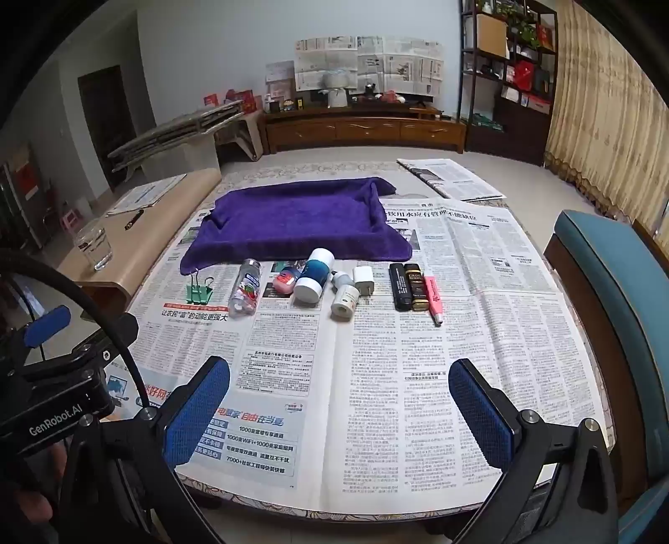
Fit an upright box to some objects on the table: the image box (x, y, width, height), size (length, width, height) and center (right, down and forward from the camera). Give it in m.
1. clear plastic bottle: [228, 259, 32, 59], [0.081, 0.037, 0.033], [-0.120, 0.019, 0.349] m
2. blue white bottle: [294, 248, 40, 56], [0.073, 0.034, 0.034], [-0.024, 0.007, 0.349] m
3. white power adapter: [353, 266, 21, 30], [0.027, 0.025, 0.024], [0.038, 0.014, 0.342] m

